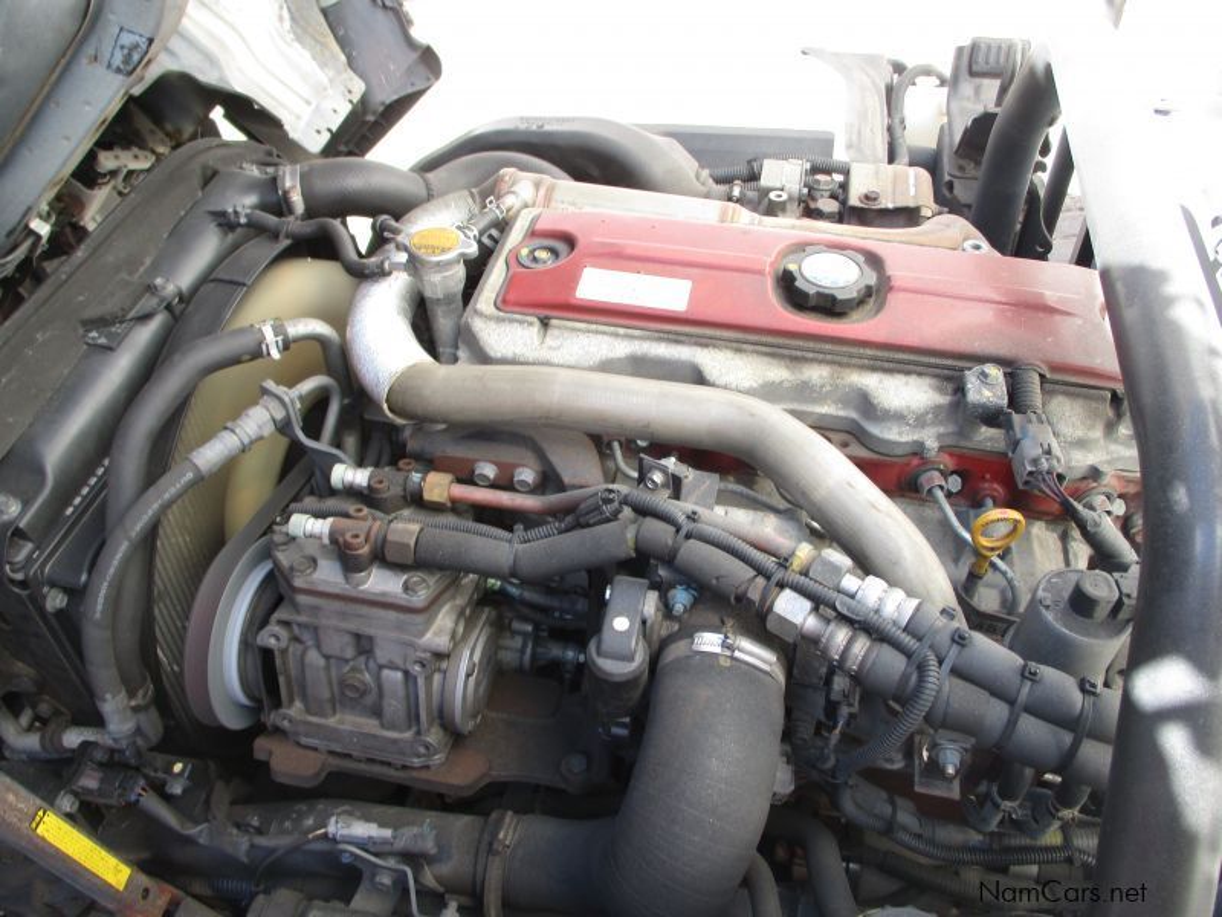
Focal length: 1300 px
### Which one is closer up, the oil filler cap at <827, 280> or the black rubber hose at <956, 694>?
black rubber hose

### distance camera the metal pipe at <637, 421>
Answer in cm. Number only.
90.2

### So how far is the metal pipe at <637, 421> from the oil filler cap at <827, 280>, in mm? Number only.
193

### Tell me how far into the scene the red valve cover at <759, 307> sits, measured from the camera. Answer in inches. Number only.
37.8

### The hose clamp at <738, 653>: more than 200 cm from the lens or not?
nope

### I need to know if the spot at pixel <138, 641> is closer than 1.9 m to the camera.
yep

